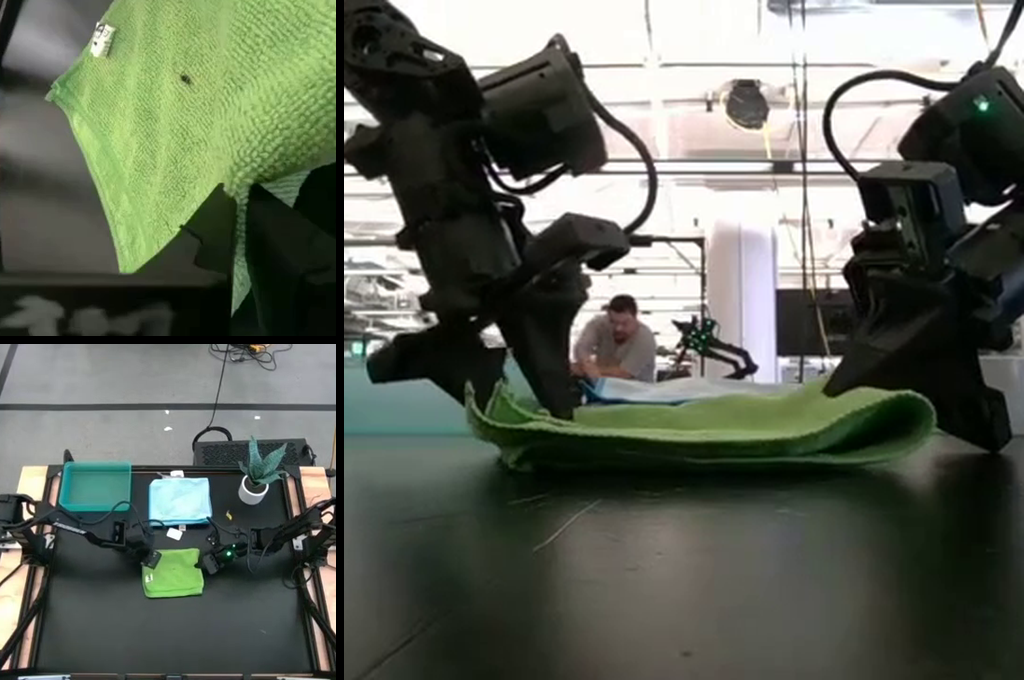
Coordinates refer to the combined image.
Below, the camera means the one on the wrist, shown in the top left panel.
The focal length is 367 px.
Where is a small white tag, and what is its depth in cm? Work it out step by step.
Position in the image: (102, 39)
Edge pixels: (95, 57), (106, 24)
Span in the image = √((106 − 95)² + (57 − 24)²) = 35 px
Real span ≈ 2.4 cm
Depth = focal length × real span ÷ span in the image = 367 × 2.4 ÷ 35 = 25.2 cm
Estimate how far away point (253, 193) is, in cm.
9.5
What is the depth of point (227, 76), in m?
0.148
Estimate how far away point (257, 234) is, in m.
0.083
